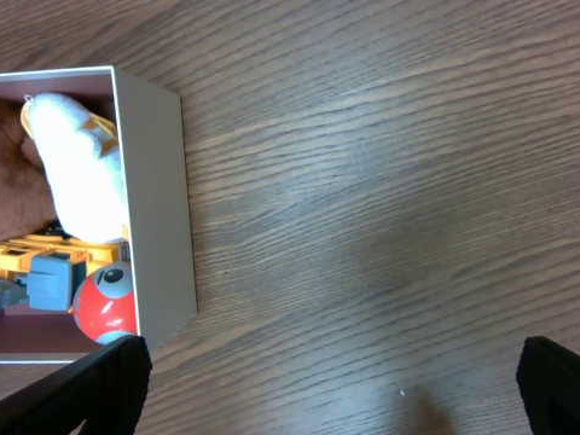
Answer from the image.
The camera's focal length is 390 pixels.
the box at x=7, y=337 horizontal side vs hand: left
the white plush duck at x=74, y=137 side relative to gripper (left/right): left
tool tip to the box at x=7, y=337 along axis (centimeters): 17
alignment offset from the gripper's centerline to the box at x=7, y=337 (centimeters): left by 25, then down by 14
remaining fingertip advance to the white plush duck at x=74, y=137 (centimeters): 20
